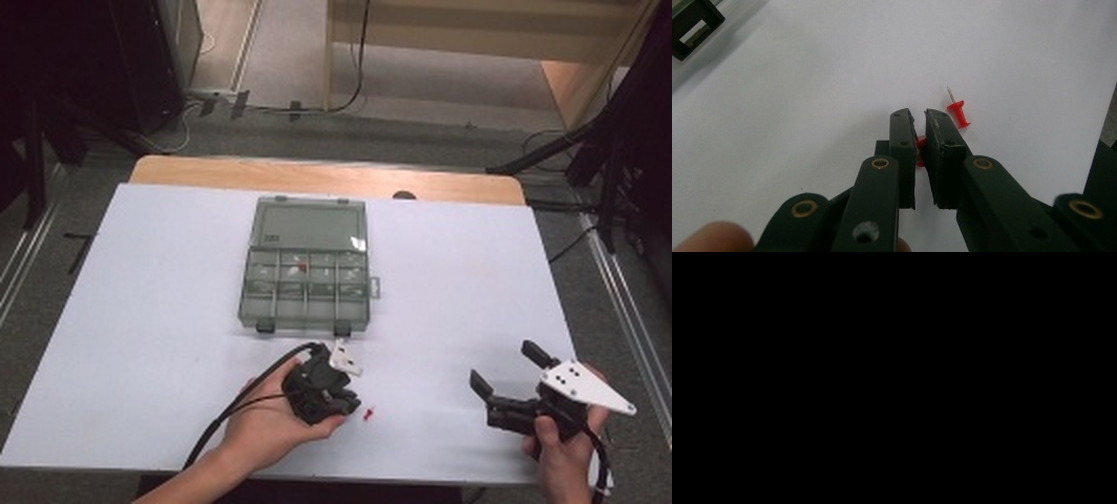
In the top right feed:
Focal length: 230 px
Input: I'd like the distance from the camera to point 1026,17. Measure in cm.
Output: Roughly 14.5 cm from the viewpoint.
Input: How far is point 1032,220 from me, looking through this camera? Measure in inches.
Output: Roughly 2.0 in from the viewpoint.
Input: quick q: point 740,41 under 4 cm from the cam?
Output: No
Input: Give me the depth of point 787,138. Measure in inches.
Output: Maybe 4.1 in.
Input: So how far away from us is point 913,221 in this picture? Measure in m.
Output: Maybe 0.106 m.
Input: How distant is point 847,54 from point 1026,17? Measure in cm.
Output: About 11.7 cm apart.
